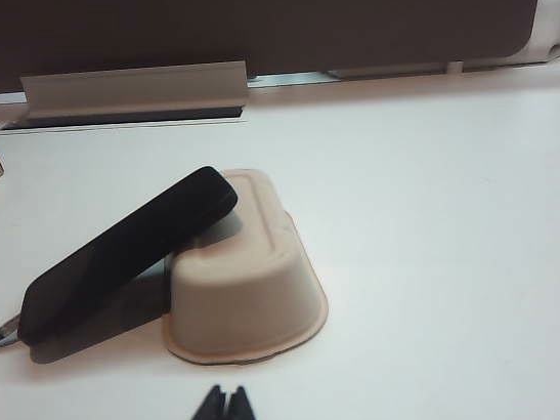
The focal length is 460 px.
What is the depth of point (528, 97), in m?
0.62
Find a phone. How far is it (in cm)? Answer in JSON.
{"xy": [129, 252], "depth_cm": 30.9}
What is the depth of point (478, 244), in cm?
36.5
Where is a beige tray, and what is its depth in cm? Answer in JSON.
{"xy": [247, 287], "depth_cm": 27.9}
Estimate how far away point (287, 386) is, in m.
0.27
